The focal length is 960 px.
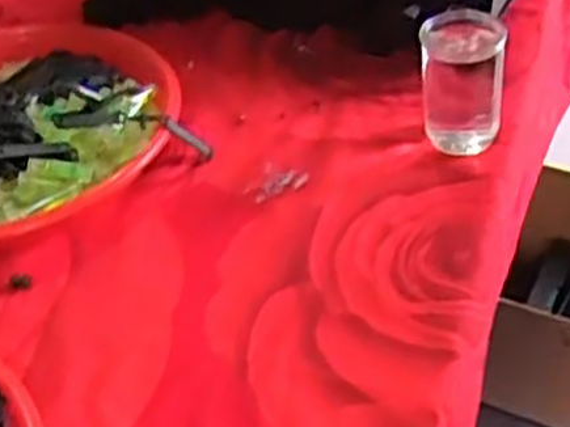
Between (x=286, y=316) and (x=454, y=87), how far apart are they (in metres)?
0.23

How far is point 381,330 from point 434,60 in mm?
208

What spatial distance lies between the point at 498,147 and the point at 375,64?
13.1 cm

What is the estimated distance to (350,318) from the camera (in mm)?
542

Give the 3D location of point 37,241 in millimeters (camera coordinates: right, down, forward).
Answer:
(-153, 18, 600)

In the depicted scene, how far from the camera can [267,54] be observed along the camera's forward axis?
0.74 m

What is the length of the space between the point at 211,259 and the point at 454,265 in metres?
0.15

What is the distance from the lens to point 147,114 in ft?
2.14

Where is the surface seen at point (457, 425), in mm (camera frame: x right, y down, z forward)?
(91, 111, 501)

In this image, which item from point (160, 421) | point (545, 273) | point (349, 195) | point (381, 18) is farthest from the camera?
point (545, 273)

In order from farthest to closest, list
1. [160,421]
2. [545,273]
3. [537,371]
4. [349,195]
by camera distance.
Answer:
1. [545,273]
2. [537,371]
3. [349,195]
4. [160,421]

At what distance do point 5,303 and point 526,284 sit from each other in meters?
0.81

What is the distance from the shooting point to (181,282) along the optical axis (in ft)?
1.87

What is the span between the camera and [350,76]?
2.383 ft

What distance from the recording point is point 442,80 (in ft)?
2.18

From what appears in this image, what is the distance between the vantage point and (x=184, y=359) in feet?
1.72

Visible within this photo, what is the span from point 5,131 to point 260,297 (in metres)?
0.20

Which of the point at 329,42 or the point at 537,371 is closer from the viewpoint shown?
the point at 329,42

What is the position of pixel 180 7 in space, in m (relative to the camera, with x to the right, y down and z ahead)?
(-0.087, -0.172, 0.807)

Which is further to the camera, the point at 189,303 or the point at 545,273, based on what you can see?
the point at 545,273

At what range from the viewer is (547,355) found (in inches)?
38.75

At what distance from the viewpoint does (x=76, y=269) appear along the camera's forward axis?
589 millimetres

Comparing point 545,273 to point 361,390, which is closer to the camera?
point 361,390
